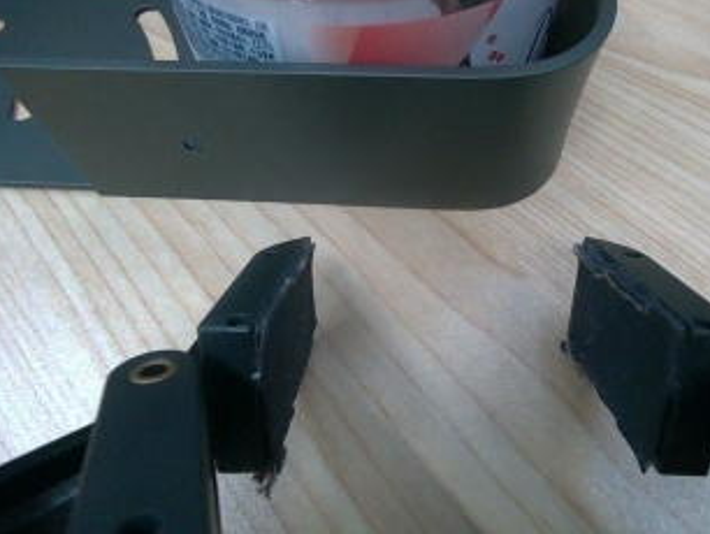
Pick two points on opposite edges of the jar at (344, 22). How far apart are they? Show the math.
True span: about 7.6 cm
Endpoints: (179, 22), (548, 22)
Apparent span = 548 - 179 = 369 px
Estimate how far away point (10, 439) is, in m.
0.099
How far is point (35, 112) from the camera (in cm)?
10.4
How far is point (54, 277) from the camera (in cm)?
11.8
